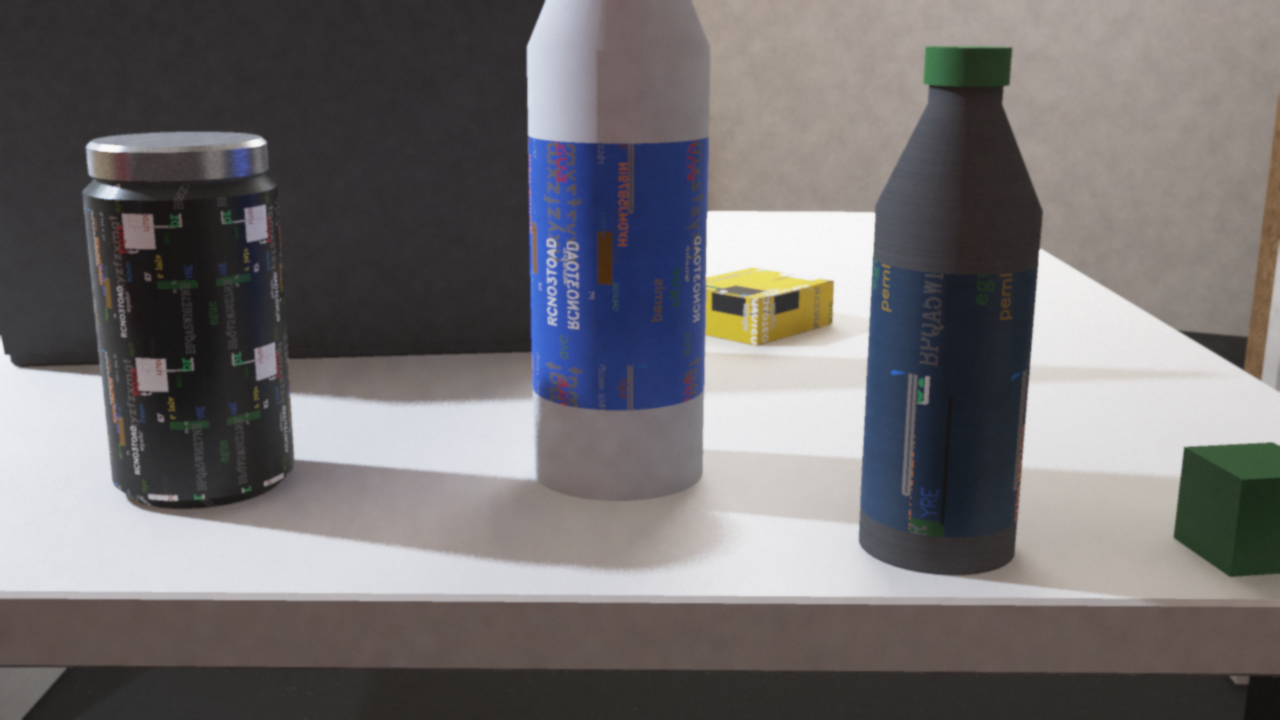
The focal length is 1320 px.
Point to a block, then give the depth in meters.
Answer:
[1231, 506], 0.485 meters

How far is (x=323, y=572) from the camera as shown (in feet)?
1.599

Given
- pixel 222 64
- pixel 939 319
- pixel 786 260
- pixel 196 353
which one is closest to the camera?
pixel 939 319

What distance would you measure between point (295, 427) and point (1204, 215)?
3.569 m

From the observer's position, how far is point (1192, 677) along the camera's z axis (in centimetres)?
182.1

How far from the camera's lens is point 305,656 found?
1.556 ft

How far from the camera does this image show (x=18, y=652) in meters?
0.475

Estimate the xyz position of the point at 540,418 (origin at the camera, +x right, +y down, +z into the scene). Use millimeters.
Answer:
(-43, 25, 572)

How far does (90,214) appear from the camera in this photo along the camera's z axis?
52.4 centimetres

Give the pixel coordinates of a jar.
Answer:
(189, 316)

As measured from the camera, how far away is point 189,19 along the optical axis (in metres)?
0.692

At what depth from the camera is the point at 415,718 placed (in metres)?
1.705

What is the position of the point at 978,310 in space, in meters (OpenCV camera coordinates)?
(0.118, -0.017, 0.462)

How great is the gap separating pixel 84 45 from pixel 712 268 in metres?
0.524

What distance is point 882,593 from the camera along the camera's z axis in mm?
472

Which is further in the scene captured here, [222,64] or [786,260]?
[786,260]

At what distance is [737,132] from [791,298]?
3464 millimetres

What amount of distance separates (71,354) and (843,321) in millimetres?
482

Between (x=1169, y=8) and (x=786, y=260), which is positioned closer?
(x=786, y=260)
